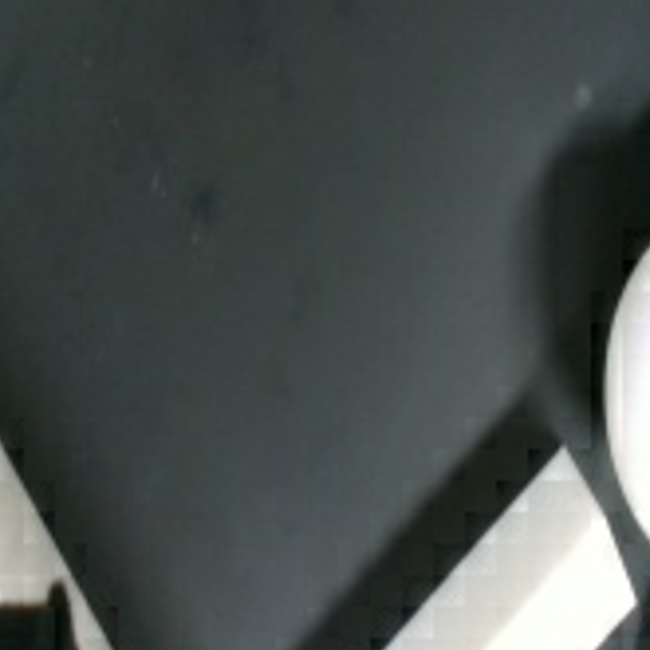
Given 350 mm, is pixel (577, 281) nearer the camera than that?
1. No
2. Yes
2
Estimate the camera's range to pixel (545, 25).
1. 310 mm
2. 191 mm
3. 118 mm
2
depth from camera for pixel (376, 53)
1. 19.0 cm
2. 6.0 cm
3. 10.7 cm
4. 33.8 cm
1
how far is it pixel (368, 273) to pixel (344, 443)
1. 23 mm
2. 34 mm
2
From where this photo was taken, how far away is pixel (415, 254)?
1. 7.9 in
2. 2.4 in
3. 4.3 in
1
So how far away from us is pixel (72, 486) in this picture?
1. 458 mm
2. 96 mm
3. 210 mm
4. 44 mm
3
